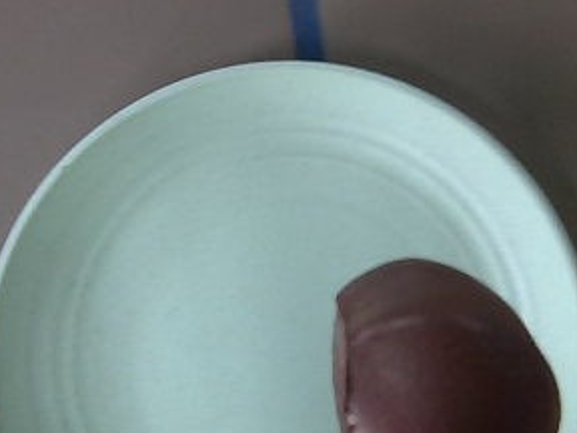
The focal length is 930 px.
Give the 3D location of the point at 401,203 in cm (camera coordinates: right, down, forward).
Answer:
(3.9, -0.4, 31.6)

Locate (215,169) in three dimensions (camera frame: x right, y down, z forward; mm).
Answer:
(-25, -16, 321)

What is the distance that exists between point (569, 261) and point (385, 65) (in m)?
0.091

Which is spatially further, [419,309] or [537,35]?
[537,35]

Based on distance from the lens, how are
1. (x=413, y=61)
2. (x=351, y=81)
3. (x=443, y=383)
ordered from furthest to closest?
1. (x=413, y=61)
2. (x=351, y=81)
3. (x=443, y=383)

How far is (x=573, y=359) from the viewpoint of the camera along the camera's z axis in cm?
29.7

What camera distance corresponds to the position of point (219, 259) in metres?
0.325

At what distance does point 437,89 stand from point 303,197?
0.060 m

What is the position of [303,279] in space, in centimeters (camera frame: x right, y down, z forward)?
(0.5, 2.2, 32.3)

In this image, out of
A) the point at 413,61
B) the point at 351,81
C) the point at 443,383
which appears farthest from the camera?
the point at 413,61

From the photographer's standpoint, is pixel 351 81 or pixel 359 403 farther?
pixel 351 81

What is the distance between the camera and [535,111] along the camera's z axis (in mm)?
312

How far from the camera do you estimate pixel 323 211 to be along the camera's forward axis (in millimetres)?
320

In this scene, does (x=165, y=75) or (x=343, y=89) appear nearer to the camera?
(x=343, y=89)

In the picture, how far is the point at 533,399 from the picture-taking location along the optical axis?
0.517 feet

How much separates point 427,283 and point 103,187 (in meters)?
0.173

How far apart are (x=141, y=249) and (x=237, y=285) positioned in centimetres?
3.5

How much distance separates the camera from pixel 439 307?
16.2 cm

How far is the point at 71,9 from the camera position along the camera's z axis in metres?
0.329

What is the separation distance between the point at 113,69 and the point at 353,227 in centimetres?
10.1

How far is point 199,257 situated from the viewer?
0.326 m

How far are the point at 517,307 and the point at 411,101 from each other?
3.15 inches

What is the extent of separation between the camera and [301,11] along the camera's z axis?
319 millimetres
